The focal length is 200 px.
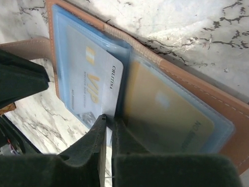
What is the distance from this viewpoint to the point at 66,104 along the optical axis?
18.9 cm

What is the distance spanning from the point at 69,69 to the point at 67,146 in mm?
143

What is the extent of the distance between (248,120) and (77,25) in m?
0.107

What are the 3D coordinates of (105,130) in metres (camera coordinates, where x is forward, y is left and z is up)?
(0.124, 0.012, -0.023)

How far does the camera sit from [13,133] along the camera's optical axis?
1.533 ft

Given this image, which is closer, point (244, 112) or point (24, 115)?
point (244, 112)

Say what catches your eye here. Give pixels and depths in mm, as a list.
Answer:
- half-sleeved card (89, 77): 138 mm

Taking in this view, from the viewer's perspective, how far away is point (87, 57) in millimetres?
129

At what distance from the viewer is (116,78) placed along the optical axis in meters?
0.118

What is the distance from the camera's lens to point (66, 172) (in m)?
0.043

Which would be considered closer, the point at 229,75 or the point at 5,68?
the point at 229,75

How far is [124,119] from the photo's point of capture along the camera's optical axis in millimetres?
137

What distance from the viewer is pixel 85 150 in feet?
0.269

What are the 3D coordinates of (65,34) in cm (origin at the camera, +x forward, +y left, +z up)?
(13.7, 4.2, 4.2)

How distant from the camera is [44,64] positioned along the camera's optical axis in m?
0.201

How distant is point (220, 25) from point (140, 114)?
0.066 meters

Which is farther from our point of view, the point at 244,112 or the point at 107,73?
the point at 107,73

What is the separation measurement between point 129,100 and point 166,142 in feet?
0.109
